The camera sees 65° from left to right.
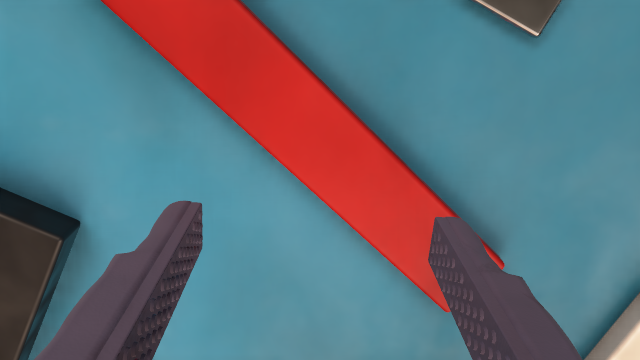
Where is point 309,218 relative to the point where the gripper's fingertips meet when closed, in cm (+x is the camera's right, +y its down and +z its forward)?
(-0.4, -0.1, 4.2)

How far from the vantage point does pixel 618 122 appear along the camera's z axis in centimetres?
19.9

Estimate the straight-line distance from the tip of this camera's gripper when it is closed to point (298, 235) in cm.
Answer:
4.5

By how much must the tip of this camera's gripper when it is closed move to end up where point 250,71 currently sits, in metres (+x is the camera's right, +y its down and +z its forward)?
(-0.024, -0.056, 0.011)

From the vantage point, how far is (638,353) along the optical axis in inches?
8.77

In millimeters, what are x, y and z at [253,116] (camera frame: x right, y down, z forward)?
(-24, -23, 184)

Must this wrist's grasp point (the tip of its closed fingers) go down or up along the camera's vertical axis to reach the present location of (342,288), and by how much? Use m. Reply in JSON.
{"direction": "down", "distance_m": 0.031}

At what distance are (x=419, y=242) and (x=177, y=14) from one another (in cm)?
12.5

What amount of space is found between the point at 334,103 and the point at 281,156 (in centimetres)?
2.8

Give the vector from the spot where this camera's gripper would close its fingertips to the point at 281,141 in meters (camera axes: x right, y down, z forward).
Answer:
(-0.014, -0.032, 0.020)

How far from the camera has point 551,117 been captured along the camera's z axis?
197mm

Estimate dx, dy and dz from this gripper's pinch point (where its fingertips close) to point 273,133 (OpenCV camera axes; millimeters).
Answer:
(-17, -35, 19)

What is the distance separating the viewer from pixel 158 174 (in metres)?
0.20

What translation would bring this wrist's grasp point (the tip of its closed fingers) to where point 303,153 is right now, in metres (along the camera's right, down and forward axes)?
(-0.006, -0.027, 0.022)

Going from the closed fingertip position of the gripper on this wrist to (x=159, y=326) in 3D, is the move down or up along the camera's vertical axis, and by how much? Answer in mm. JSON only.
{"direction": "down", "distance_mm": 18}

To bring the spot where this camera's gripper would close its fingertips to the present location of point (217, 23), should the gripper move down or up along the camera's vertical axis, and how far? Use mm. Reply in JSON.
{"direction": "up", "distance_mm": 71}

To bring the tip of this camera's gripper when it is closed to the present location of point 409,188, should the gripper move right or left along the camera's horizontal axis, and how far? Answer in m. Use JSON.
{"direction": "right", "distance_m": 0.036}

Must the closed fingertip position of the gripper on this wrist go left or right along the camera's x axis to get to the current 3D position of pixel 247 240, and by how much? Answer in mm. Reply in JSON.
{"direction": "left", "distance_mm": 30}

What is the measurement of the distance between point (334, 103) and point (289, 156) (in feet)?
0.09

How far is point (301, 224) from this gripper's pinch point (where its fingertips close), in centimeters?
4.3
